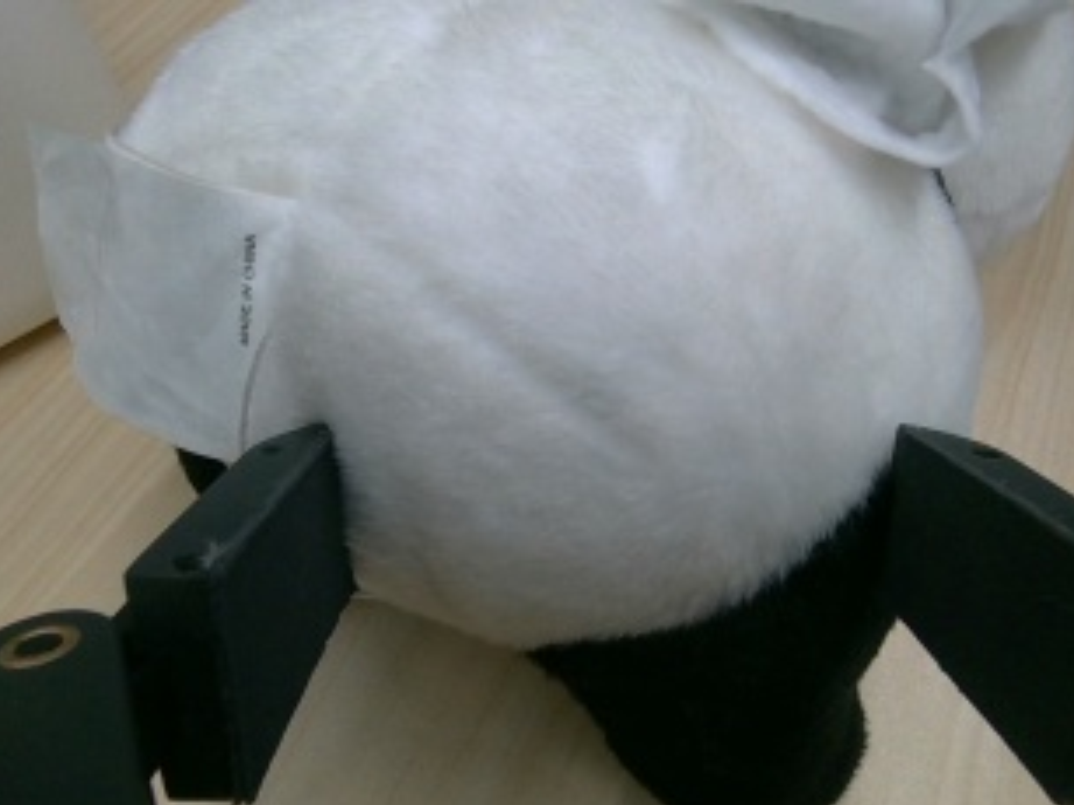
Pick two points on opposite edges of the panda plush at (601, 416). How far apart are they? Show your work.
Real size ≈ 12.1 cm
Opposite edges: (120, 416), (967, 416)
Size in the image = 967 - 120 = 847 px
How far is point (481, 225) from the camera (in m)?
0.08
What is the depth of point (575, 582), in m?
0.09
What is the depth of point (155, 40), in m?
0.33
